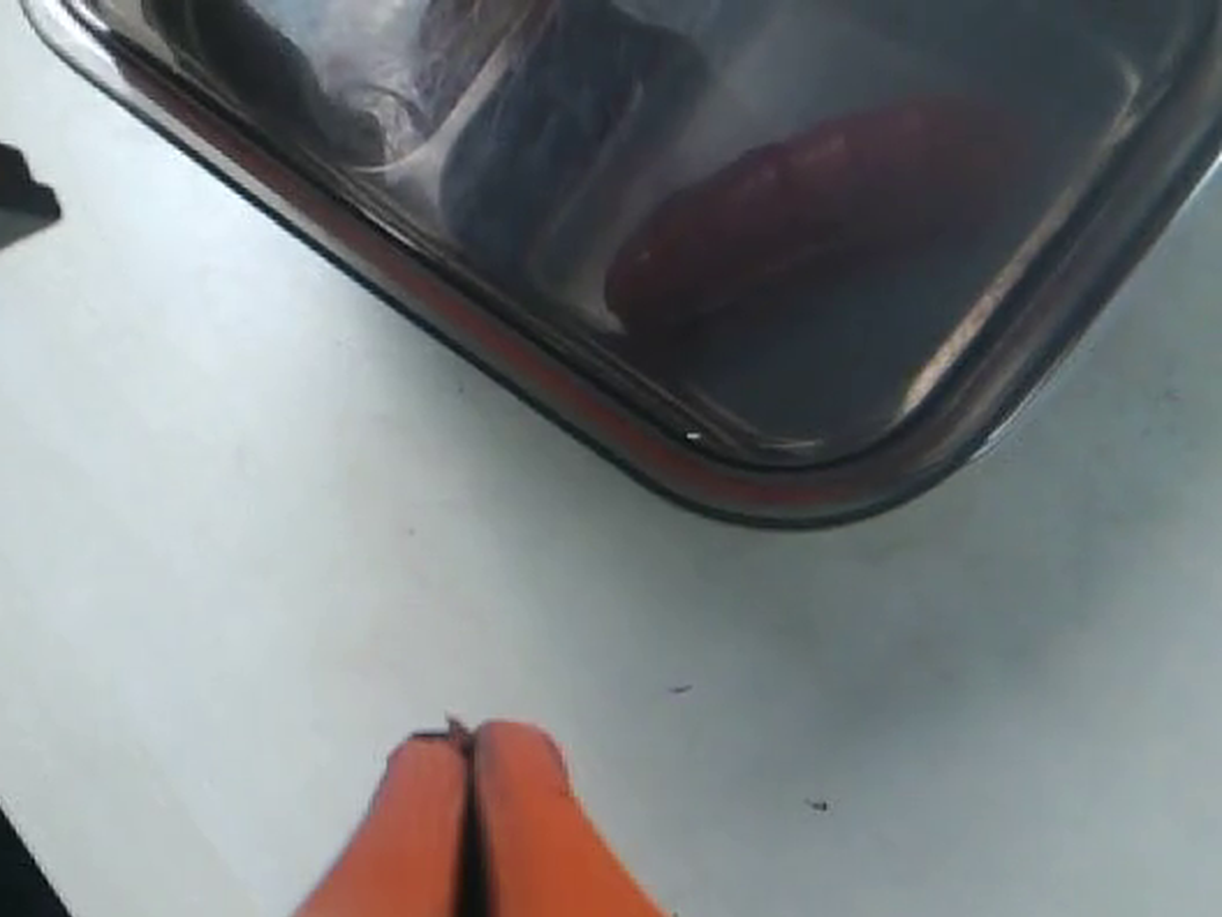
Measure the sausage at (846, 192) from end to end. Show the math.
True size ~ 9.7 cm
Endpoints: (607, 277), (1009, 136)
Apparent size = sqrt((1009 - 607)**2 + (277 - 136)**2) = 426 px
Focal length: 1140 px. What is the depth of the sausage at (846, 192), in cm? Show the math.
Depth = focal length * true size / apparent size = 1140 * 9.7 / 426 = 26.0 cm
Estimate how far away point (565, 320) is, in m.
0.291
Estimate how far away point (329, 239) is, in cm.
22.4
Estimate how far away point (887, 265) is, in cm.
27.0
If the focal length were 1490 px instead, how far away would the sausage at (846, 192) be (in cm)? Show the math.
Depth = focal length * true size / apparent size = 1490 * 9.7 / 426 = 33.9 cm
